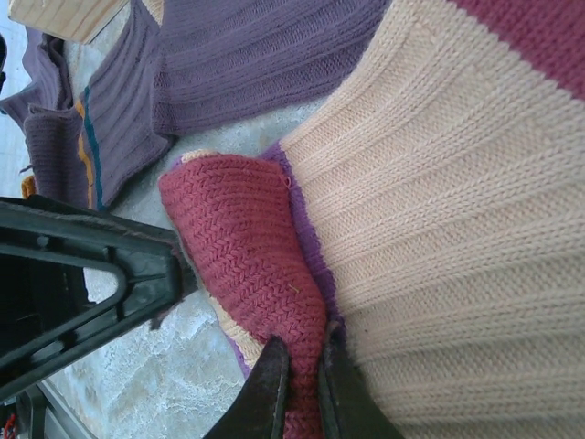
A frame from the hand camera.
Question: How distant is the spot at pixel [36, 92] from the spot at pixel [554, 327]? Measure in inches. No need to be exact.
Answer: I get 16 in.

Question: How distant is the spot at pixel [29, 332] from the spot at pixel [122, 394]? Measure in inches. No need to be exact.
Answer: I get 4 in.

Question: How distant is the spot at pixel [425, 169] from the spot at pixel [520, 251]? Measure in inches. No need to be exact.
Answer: I get 1 in.

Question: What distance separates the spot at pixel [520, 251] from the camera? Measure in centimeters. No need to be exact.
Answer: 7 cm, roughly.

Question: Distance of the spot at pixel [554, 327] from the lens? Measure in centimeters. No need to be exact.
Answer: 7 cm or so.

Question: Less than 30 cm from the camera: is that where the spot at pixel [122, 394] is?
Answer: Yes

